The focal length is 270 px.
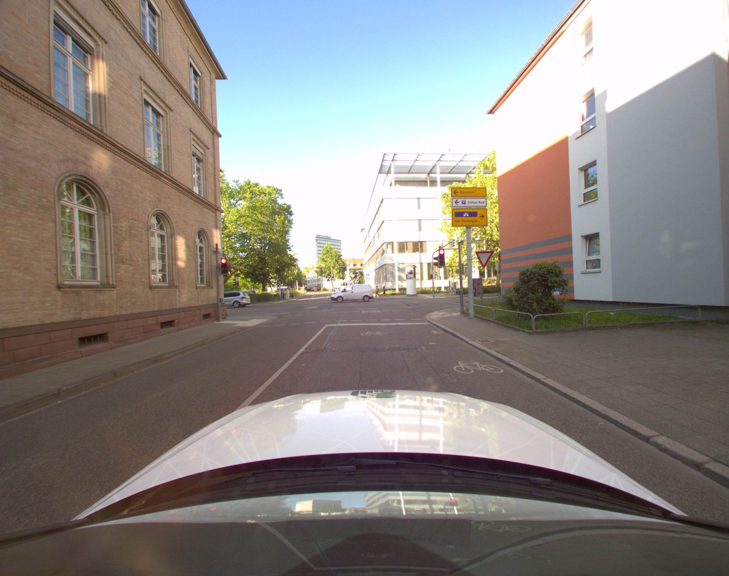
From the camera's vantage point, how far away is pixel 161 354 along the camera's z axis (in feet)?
23.3

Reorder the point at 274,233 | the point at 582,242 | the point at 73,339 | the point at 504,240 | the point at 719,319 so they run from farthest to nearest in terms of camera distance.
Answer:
the point at 274,233
the point at 504,240
the point at 582,242
the point at 719,319
the point at 73,339

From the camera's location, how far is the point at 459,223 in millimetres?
11123

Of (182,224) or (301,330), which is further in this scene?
(182,224)

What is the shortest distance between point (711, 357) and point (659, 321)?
3.58m

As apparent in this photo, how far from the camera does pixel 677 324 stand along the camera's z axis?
7.45 m

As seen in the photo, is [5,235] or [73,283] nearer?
[5,235]

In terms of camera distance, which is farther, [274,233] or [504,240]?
[274,233]

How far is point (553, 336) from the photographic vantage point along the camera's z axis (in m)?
7.12

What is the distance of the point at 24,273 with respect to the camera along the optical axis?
5.67 m

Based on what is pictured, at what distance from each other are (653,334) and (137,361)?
12.1 metres

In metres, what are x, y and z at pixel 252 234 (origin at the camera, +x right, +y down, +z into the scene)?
(-12.85, -5.62, 30.08)

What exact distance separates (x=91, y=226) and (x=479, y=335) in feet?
38.0

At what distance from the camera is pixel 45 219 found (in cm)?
612

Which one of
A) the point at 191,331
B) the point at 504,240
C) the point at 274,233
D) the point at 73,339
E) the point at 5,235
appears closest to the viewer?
the point at 5,235

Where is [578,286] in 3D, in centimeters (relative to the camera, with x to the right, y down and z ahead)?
(889, 1, 1162)

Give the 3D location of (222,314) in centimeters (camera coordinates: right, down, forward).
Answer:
(-788, 146, 1464)

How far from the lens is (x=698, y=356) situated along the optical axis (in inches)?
185

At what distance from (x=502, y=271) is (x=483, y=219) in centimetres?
712

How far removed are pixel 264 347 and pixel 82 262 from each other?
5235 mm

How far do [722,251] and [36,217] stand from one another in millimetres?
16668

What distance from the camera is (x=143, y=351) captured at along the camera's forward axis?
727 cm

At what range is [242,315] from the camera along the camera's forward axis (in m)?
18.3
